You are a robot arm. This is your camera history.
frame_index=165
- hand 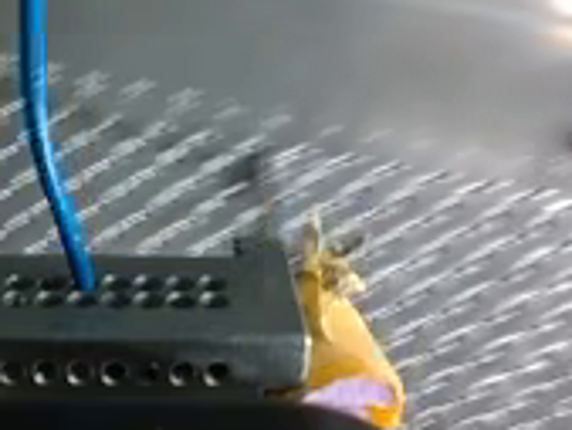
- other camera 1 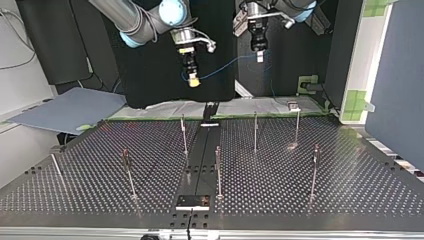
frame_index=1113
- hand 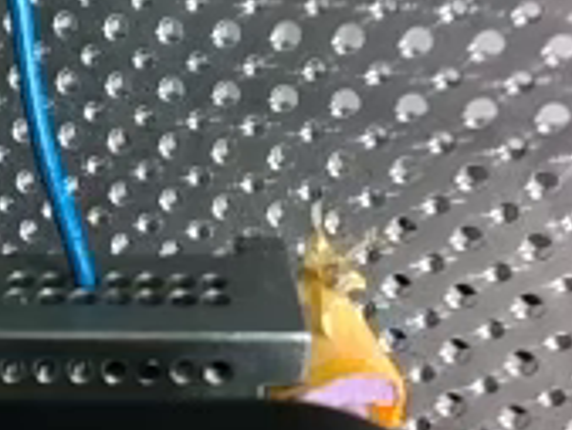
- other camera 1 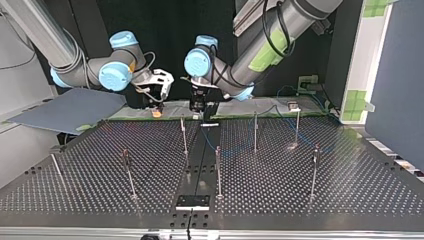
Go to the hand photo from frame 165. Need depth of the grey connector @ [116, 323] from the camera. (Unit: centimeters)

11.1 cm.

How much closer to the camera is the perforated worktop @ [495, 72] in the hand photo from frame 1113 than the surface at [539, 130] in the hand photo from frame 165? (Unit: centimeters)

13.3 cm.

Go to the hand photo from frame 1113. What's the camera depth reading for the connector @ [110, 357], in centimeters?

11.2 cm.

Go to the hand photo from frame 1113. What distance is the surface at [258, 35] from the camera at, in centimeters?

32.5 cm.

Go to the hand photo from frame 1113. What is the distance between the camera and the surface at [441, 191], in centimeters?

32.6 cm.

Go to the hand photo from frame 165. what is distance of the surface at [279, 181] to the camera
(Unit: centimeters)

44.0 cm.

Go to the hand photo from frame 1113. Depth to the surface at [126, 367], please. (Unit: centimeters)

11.3 cm.

